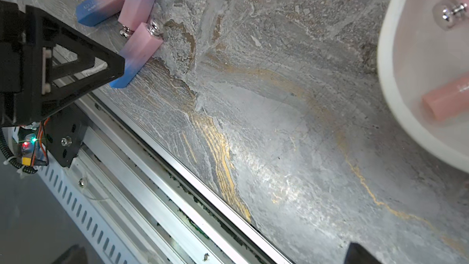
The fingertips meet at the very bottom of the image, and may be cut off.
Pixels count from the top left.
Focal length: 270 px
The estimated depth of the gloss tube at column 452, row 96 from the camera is 15.0cm.
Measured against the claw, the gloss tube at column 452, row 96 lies right.
